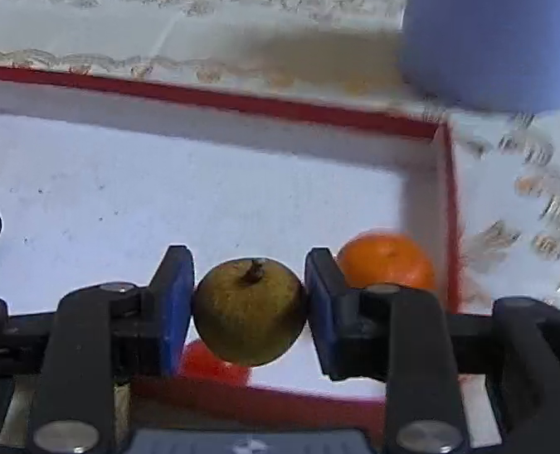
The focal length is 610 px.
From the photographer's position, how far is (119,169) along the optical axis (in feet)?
1.148

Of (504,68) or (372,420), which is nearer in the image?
(372,420)

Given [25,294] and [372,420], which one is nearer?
[372,420]

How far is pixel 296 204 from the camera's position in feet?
1.077

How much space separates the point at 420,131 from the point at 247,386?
19.8 centimetres

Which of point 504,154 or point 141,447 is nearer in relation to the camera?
point 141,447

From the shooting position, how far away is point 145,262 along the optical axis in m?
0.292

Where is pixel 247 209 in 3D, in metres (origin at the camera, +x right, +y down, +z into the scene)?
(-0.017, -0.009, 0.324)

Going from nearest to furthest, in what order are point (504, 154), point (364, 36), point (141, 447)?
1. point (141, 447)
2. point (504, 154)
3. point (364, 36)

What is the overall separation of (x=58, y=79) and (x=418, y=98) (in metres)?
0.254

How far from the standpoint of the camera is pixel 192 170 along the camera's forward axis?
0.349 metres

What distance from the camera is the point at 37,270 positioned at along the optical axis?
0.282 metres

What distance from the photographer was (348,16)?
1.861 feet

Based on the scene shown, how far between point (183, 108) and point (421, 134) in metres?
0.141

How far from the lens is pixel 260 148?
0.365m

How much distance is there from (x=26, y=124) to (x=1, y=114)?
2.5 centimetres

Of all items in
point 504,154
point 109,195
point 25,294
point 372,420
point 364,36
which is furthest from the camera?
point 364,36

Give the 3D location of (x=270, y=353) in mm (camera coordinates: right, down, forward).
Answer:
(-2, 27, 132)

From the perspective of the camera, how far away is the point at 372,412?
0.649 feet

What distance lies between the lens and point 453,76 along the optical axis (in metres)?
0.426

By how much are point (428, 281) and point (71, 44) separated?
0.389 m

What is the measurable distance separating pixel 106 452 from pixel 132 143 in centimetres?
32.5

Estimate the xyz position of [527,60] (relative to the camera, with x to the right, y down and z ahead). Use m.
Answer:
(0.177, -0.111, 0.402)
